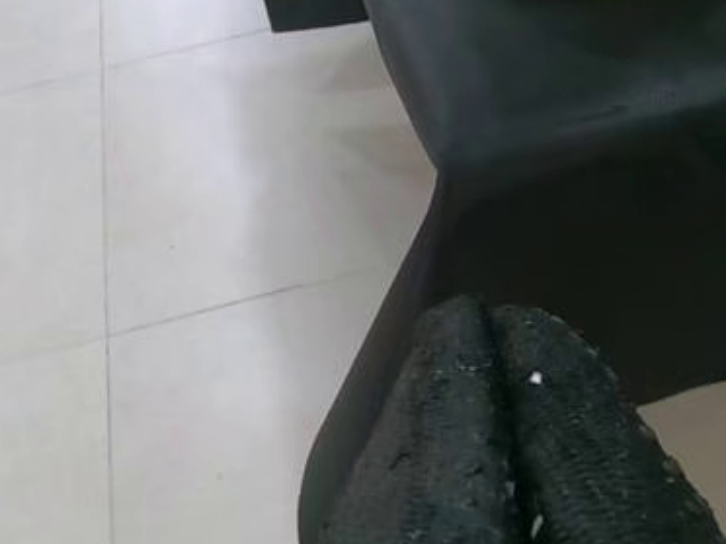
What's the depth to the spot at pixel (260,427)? Around 0.958 metres.
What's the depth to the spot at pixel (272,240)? Around 1.112 metres.
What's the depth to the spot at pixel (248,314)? Around 1.048 metres.
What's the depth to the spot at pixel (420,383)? Around 0.075 metres.
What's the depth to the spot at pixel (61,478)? Around 0.953 metres.
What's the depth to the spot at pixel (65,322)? Around 1.072 metres.
